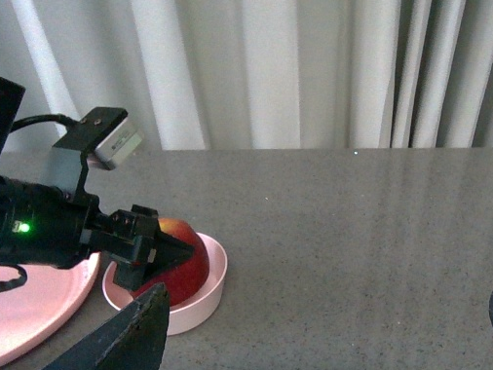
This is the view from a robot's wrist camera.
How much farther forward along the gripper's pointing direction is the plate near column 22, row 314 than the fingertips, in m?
About 0.21 m along the axis.

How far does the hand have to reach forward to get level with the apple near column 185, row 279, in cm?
Roughly 21 cm ahead of the tips.

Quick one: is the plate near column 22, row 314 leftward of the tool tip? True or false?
True.

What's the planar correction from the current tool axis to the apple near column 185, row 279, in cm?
Move 12 cm to the left and 18 cm down.

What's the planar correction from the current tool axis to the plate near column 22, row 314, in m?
The in-plane displacement from the gripper axis to the plate near column 22, row 314 amounts to 0.29 m to the left and 0.22 m down.

